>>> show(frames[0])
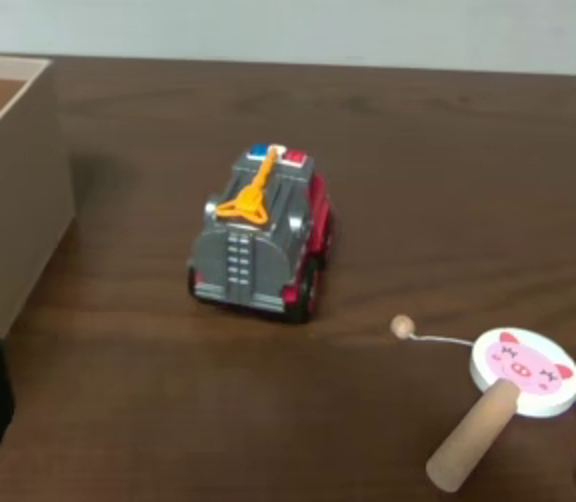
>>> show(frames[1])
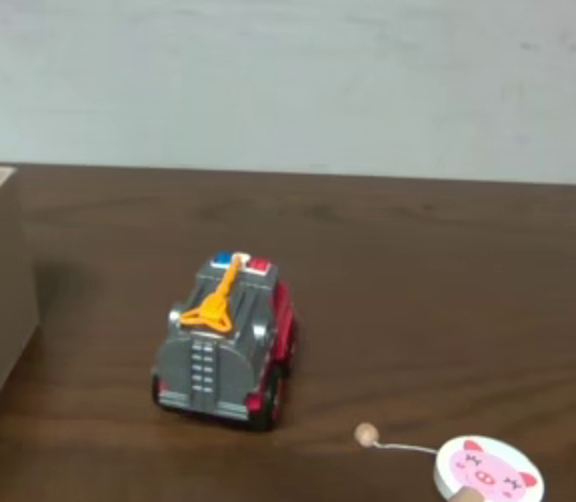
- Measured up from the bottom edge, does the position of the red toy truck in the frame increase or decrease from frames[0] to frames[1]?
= decrease
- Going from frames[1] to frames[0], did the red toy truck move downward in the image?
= no
